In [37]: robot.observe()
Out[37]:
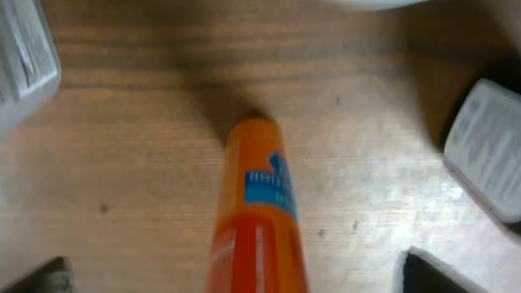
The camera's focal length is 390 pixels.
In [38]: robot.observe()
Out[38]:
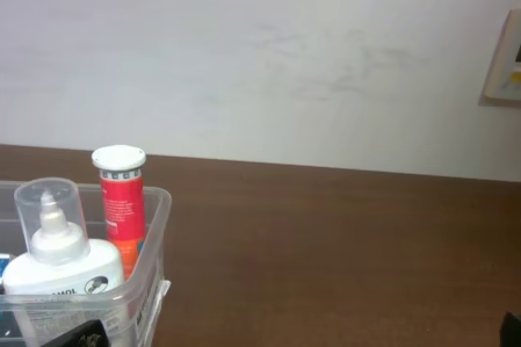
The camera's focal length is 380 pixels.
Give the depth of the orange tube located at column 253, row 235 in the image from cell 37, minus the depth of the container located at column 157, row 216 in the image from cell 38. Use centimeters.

-17.7 centimetres.

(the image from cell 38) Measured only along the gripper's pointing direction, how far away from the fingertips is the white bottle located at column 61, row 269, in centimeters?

Approximately 10.6 centimetres.

